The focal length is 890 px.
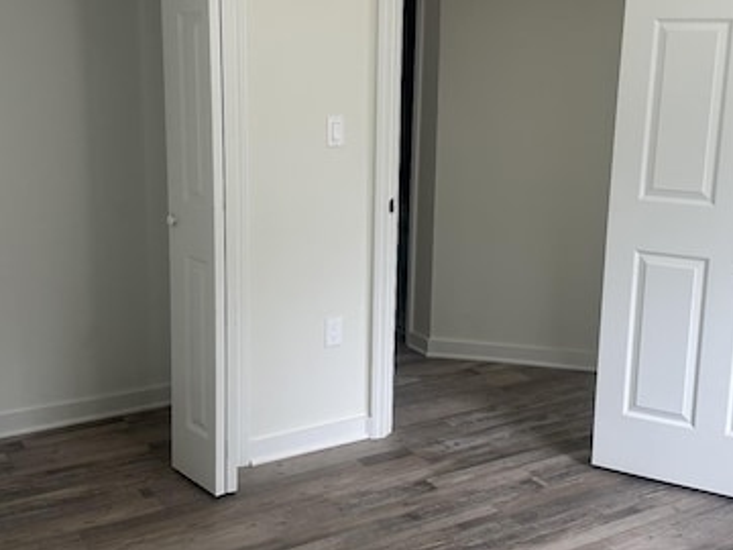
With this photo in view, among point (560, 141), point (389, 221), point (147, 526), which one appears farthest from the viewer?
point (560, 141)

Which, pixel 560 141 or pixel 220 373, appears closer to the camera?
pixel 220 373

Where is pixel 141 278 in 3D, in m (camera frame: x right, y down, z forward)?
(-0.95, 0.01, 3.88)

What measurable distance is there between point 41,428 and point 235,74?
1.74 m

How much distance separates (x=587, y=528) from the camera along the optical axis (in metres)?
2.94

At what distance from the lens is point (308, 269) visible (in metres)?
3.38

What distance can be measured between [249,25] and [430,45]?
160 cm

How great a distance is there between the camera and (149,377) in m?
3.96

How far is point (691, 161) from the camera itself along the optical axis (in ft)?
9.74

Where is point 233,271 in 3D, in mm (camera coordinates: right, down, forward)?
(-442, -12, 3019)

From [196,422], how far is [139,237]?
995 millimetres

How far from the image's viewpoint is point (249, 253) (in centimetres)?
322

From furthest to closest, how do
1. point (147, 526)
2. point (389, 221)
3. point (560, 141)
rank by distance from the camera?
1. point (560, 141)
2. point (389, 221)
3. point (147, 526)

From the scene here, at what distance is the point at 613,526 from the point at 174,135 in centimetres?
199

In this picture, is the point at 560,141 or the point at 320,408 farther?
the point at 560,141

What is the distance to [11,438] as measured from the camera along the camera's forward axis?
11.9 ft

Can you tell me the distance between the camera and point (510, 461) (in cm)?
344

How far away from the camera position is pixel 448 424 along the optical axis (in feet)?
12.4

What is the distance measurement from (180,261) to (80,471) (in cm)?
86

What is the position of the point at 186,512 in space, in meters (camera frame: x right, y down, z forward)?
(-0.59, 0.79, 3.04)

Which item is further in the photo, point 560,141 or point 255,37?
point 560,141

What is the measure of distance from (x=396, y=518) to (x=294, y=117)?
4.71 feet

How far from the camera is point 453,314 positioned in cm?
464
